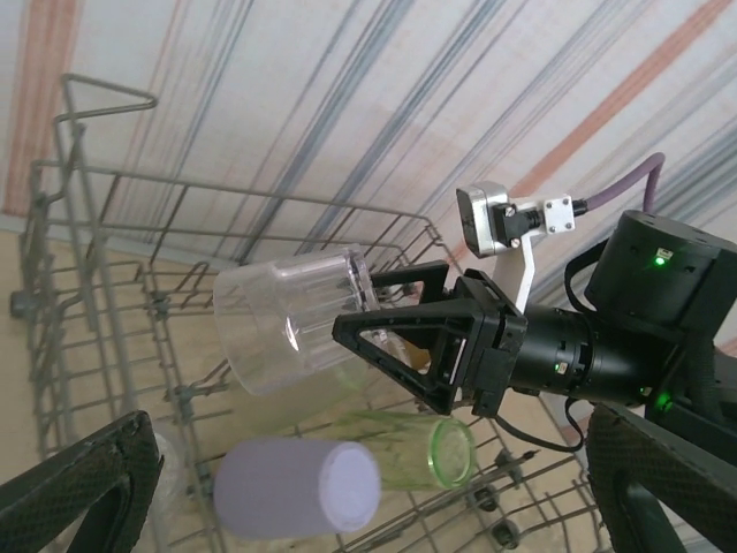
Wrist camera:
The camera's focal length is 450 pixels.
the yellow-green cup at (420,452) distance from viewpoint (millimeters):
393
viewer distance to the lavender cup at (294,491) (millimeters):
320
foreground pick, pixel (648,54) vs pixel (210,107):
pixel (210,107)
